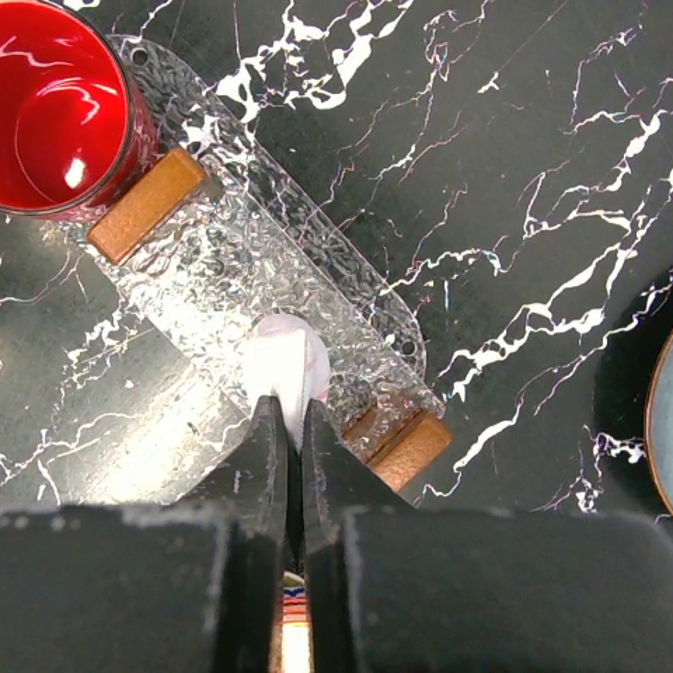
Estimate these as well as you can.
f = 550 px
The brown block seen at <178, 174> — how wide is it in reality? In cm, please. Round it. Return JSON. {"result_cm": 2}
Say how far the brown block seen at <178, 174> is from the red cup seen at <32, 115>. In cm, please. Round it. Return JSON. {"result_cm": 12}
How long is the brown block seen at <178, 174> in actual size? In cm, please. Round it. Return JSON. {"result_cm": 6}
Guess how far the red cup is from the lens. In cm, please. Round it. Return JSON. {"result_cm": 30}
